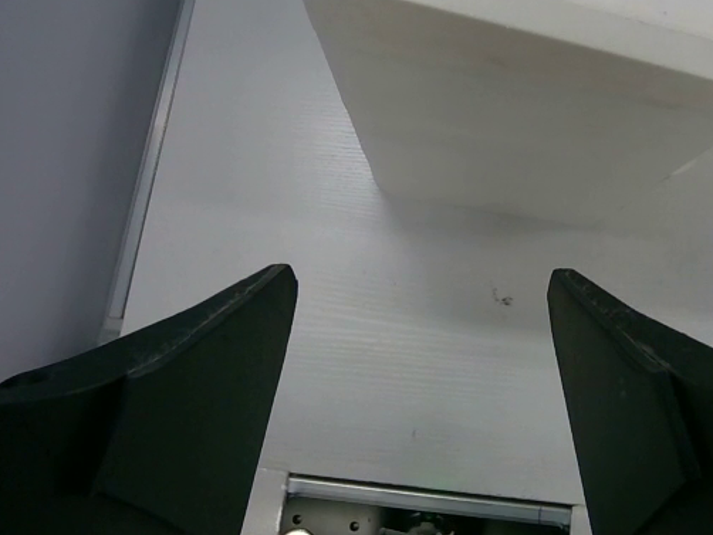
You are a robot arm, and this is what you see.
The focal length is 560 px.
(1) Is the gripper going to be short of the white box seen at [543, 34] even after moving 10 centimeters in the direction it points?
Solution: nope
(2) Is it a move to the right to line the TCP up with the white box?
Solution: yep
